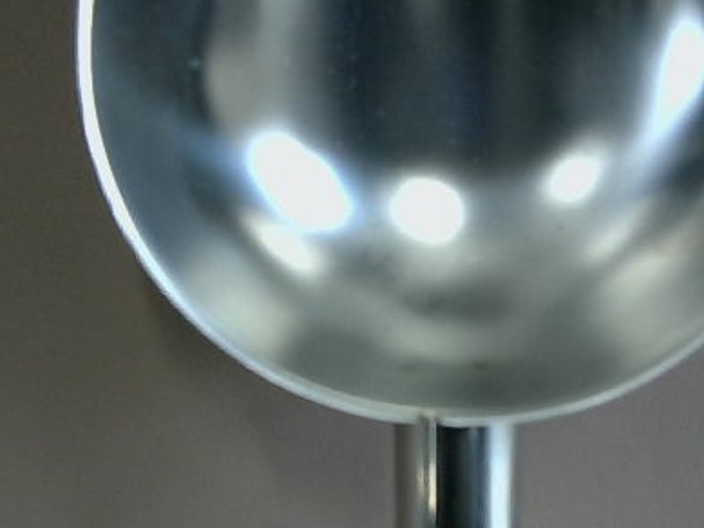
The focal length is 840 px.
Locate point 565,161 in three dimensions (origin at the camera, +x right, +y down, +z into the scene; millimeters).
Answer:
(34, -16, 132)

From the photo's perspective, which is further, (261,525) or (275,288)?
(261,525)

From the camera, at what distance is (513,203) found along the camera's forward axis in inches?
5.21

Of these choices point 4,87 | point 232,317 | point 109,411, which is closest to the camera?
point 232,317

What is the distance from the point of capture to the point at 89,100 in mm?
118

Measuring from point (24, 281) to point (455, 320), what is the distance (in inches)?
3.39

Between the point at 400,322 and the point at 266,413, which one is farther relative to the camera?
the point at 266,413

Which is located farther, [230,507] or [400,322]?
[230,507]

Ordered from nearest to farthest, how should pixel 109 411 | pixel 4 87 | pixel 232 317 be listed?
1. pixel 232 317
2. pixel 4 87
3. pixel 109 411

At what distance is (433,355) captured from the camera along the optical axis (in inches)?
4.88

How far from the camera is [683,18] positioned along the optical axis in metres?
0.130

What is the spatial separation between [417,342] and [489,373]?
0.012m

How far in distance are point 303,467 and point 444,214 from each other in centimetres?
7.2

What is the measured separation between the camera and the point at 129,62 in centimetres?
12.2

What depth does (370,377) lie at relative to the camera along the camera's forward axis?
0.388 ft

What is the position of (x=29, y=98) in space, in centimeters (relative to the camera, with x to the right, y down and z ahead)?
(-5.7, -3.0, 15.1)

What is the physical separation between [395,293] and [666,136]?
0.050 metres

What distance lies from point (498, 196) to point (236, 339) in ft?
0.155

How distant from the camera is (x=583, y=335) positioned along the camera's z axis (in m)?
0.125

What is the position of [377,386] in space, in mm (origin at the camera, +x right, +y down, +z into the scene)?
(4, 17, 116)

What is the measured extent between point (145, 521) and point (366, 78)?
10.7 cm

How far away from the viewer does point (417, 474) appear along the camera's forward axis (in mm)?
110

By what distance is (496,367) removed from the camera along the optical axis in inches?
4.79
